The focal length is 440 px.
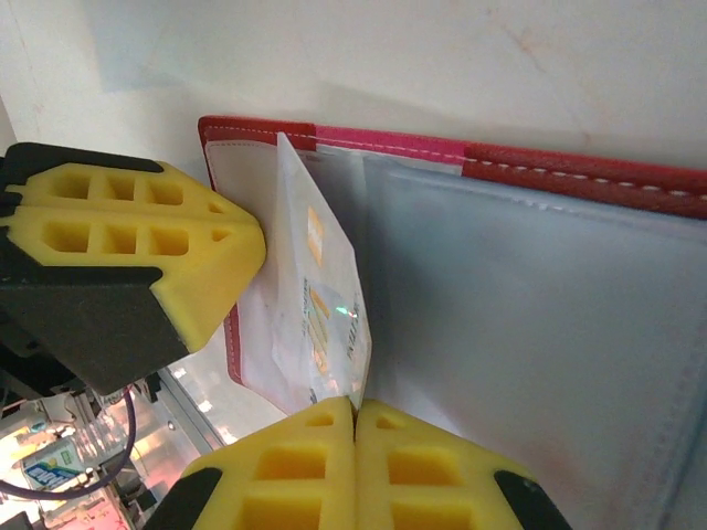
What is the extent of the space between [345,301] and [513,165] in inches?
1.64

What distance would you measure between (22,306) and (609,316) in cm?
11.7

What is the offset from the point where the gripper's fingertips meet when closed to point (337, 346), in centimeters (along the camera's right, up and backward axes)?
(-0.5, 1.5, -0.5)

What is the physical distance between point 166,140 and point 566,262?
6.43 inches

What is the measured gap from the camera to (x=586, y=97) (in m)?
0.061

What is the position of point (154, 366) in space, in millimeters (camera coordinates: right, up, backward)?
(-58, -30, -127)

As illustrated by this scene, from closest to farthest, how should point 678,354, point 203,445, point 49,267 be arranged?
point 678,354
point 49,267
point 203,445

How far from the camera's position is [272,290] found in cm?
14.2

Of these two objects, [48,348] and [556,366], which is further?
[48,348]

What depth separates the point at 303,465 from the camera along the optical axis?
0.237 feet

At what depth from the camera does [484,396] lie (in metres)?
0.095

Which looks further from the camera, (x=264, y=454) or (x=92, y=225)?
(x=92, y=225)

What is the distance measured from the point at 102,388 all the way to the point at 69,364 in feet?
0.051

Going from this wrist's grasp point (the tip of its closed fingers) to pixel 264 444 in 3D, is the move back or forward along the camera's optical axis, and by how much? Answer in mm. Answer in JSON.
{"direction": "back", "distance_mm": 23}

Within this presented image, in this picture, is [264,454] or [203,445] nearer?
[264,454]

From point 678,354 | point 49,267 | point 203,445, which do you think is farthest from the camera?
point 203,445

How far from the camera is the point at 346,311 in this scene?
0.091m

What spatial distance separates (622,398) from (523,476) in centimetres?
2.5

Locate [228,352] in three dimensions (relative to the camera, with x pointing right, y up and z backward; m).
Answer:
(-0.054, -0.038, -0.189)

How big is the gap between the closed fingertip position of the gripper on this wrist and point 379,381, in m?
0.030

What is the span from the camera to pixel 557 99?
0.064 metres

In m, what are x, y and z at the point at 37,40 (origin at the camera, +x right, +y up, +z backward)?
(-0.205, 0.146, -0.280)

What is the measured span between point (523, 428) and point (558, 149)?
0.189 feet

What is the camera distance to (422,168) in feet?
0.284

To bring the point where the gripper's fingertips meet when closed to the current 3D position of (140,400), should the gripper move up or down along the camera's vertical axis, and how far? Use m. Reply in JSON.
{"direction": "down", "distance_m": 0.109}

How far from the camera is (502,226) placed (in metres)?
0.078

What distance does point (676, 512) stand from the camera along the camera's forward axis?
72mm
